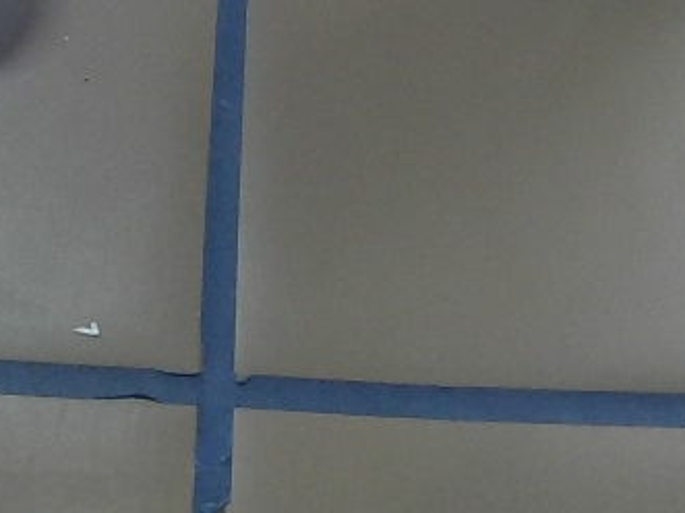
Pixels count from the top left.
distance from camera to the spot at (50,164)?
Depth: 11.3 inches.
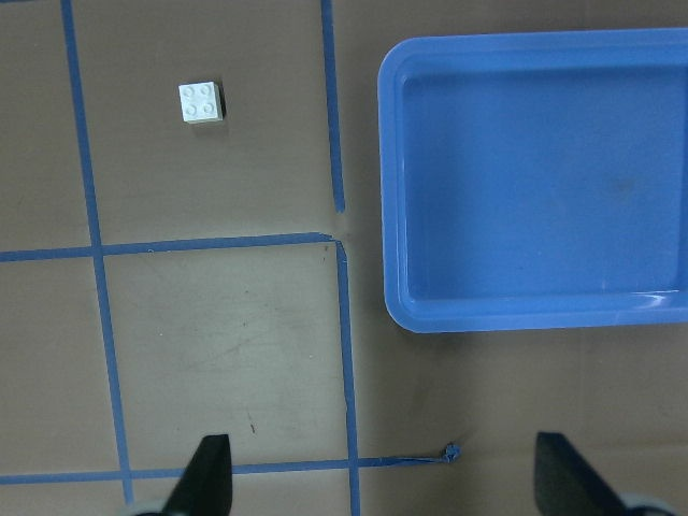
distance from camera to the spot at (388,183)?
Depth: 17.8 inches.
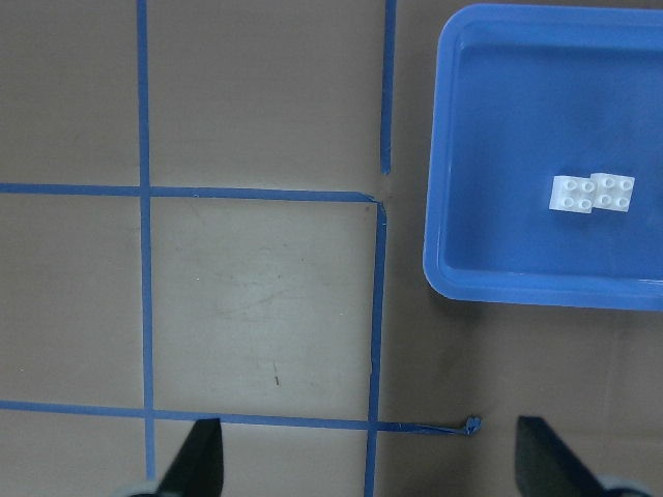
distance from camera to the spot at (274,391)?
Depth: 20.1 inches.
